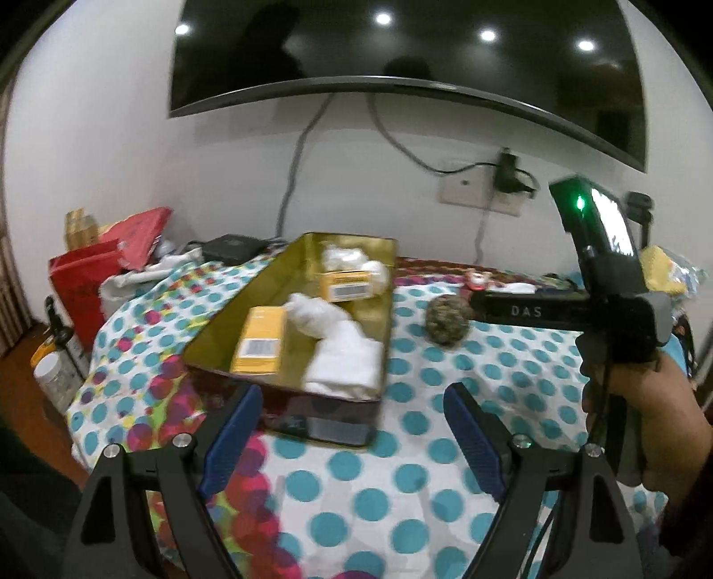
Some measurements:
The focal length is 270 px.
<question>Estimate how far the spot at pixel 421,175 lies from the gold tin tray at 272,276 in the physical scene. Give it in millimetres. Just the number.</question>
<answer>323</answer>
<question>Estimate how far the spot at pixel 330,106 lies from the dark speckled ball at 447,320 in the physical scene. Give it in millimetres. Just the number.</question>
<answer>423</answer>
<question>Estimate how far the spot at pixel 302,84 lies from the spot at pixel 162,347 in the physical scene. Give it in millimetres. Just the number.</question>
<answer>409</answer>
<question>Estimate how far the spot at pixel 202,337 lies from the spot at pixel 209,337 in the physical scene. Give it in millimetres. Just the number.</question>
<answer>10</answer>
